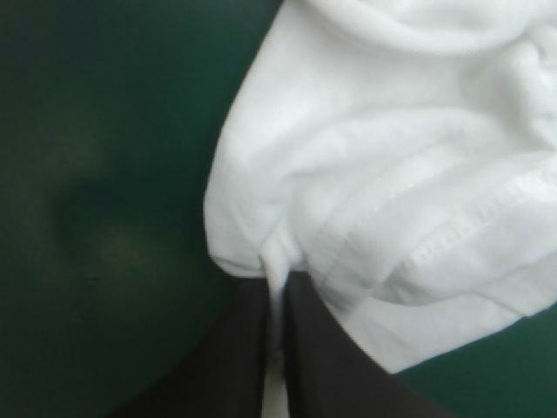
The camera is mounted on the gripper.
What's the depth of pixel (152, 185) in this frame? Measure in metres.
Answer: Around 0.112 metres
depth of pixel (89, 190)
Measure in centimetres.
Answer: Around 11.1 centimetres
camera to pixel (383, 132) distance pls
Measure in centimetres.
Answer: Around 9.6 centimetres
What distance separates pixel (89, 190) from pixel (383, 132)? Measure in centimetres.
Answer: Around 7.4 centimetres
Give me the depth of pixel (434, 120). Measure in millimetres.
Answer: Around 97 millimetres
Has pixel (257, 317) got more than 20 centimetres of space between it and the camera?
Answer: Nope
